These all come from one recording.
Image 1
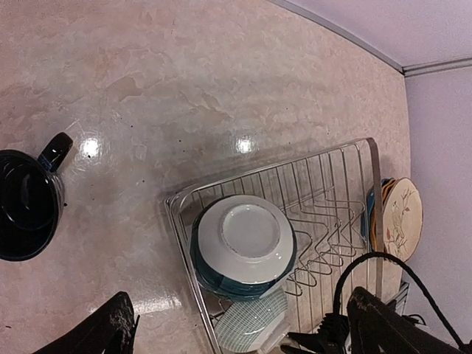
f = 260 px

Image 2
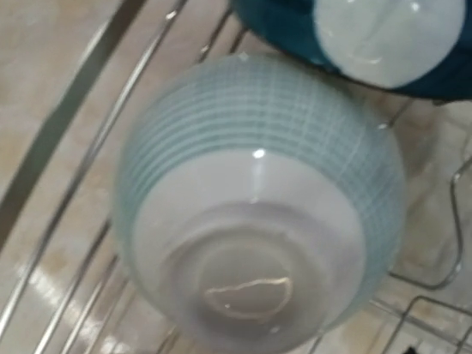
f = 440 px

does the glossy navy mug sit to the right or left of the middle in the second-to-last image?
left

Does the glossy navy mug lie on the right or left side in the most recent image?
right

